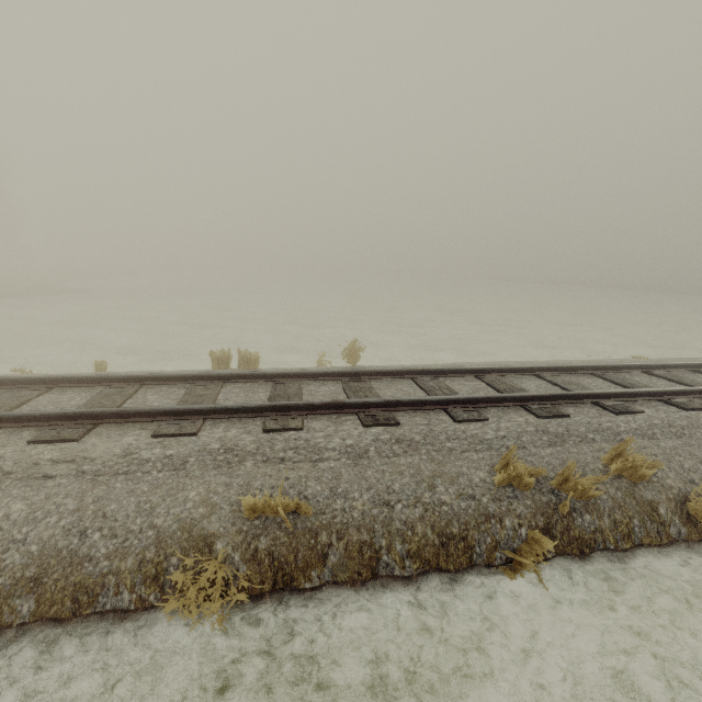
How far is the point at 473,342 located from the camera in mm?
16750

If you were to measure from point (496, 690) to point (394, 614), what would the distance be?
1010 millimetres

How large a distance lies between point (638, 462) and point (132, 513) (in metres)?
5.68

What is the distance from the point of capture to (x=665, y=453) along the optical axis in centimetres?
491

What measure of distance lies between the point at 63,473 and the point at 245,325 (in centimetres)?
1531

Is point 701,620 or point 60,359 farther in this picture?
point 60,359

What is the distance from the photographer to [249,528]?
3.48 m

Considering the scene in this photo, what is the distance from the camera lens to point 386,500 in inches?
152

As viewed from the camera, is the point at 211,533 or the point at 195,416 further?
the point at 195,416

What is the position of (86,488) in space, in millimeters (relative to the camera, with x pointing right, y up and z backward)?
(-2871, -1492, -3805)

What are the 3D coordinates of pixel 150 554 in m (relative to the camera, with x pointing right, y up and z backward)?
(-1.85, -1.88, -3.24)

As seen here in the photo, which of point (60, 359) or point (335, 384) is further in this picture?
point (60, 359)

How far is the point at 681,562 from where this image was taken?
405 centimetres

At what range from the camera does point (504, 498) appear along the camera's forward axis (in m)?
4.01

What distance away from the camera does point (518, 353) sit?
14938mm

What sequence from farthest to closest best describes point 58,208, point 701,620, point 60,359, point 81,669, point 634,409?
point 58,208
point 60,359
point 634,409
point 701,620
point 81,669

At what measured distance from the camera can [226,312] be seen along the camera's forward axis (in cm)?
2209

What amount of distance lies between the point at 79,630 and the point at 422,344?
14.4 m

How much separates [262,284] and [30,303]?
2383 cm

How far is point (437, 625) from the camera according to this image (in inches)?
136

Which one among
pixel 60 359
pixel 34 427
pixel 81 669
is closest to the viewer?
pixel 81 669
